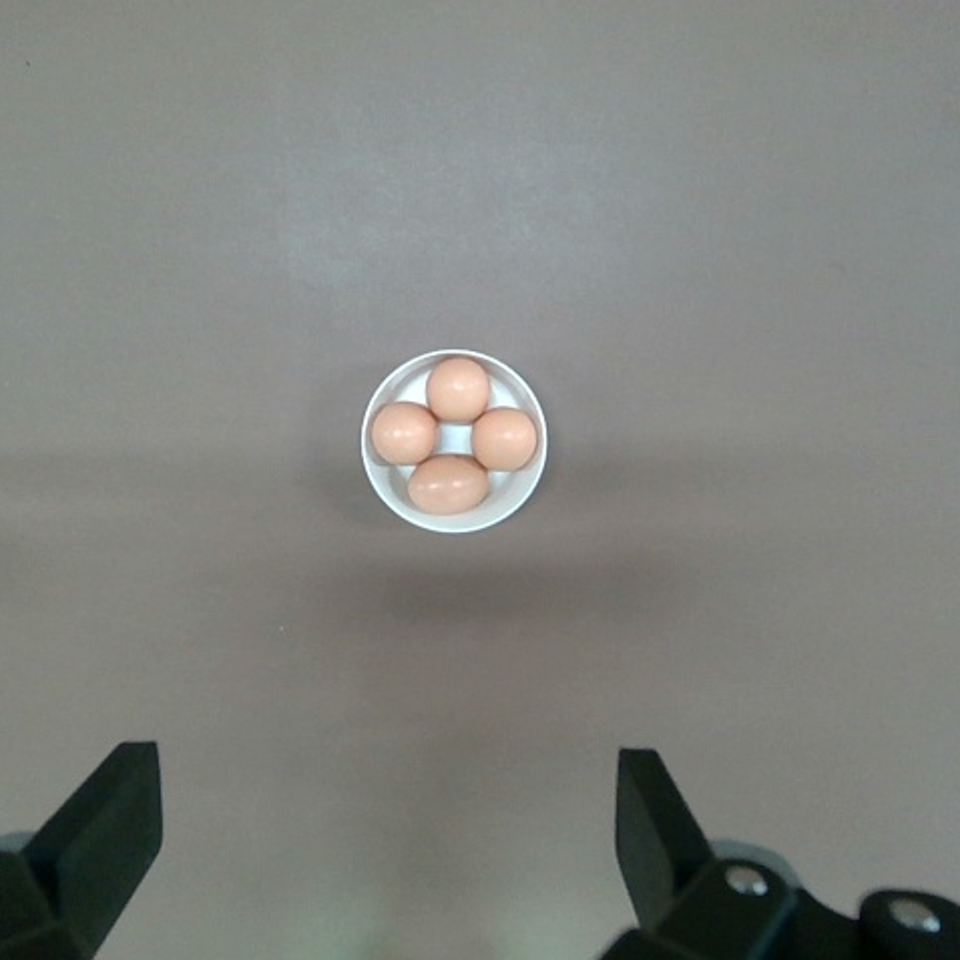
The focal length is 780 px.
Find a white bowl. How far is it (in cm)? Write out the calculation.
Pixel: (404, 386)
Opposite edges: (362, 441), (547, 441)
Size in pixels = 547 - 362 = 185 px
Physical size ≈ 12.1 cm
Depth = focal length · physical size / size in pixels = 780 · 12.1 / 185 = 51.0 cm
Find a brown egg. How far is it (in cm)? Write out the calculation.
Pixel: (448, 487)
Opposite edges: (408, 484), (487, 484)
Size in pixels = 487 - 408 = 79 px
Physical size ≈ 5.2 cm
Depth = focal length · physical size / size in pixels = 780 · 5.2 / 79 = 51.3 cm
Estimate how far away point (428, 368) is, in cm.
52.4
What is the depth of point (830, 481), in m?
0.544
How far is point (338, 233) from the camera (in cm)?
52.1
